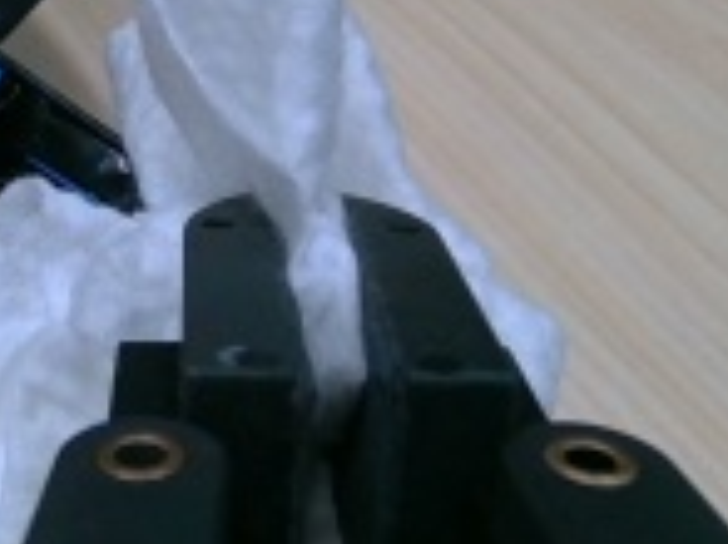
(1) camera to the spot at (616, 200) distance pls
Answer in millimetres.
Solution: about 251 millimetres
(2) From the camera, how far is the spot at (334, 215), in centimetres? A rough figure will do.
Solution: about 10 centimetres
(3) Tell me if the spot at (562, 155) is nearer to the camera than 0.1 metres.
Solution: no
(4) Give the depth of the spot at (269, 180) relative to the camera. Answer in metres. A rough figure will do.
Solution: about 0.10 metres
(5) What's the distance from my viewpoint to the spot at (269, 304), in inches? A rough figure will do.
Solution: about 3 inches
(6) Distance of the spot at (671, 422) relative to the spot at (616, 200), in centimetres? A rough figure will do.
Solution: about 6 centimetres
